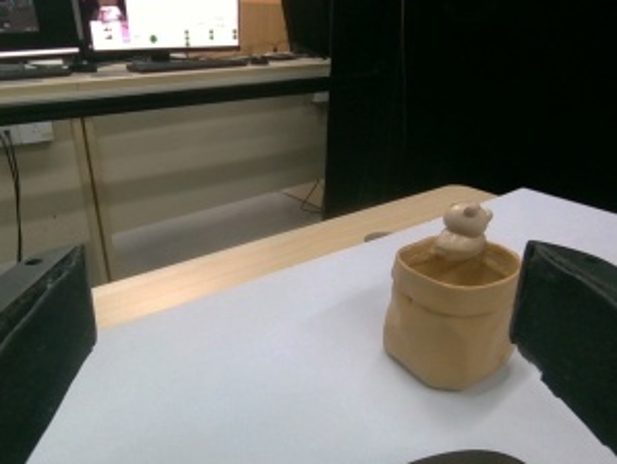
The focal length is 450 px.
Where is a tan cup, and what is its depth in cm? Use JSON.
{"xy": [450, 309], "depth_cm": 25.2}
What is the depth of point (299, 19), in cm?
200.6
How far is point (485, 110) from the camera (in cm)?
116.9
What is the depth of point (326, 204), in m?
1.522
